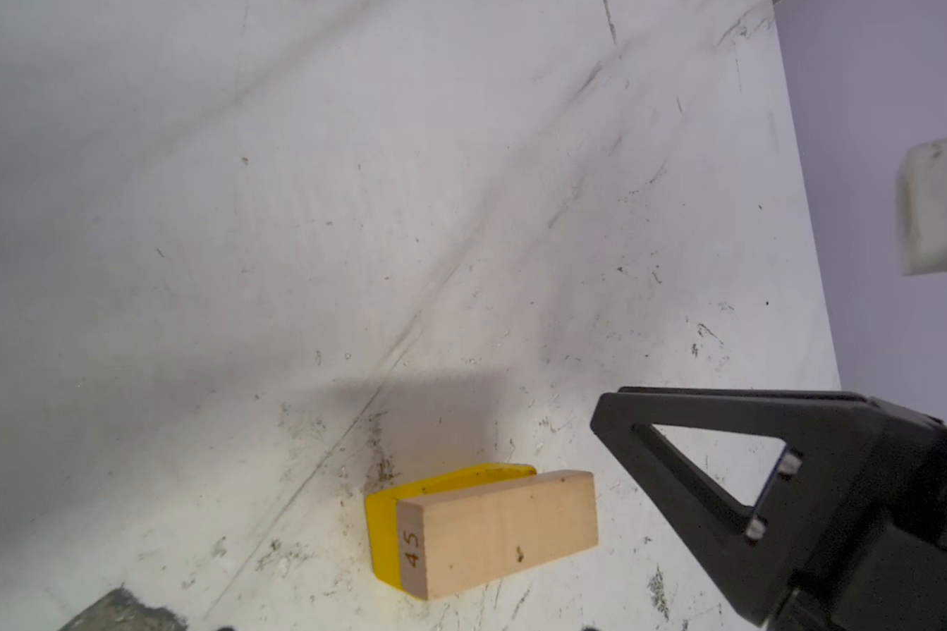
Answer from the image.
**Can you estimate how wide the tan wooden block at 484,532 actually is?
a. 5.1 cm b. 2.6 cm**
b

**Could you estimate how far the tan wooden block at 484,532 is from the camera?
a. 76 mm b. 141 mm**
b

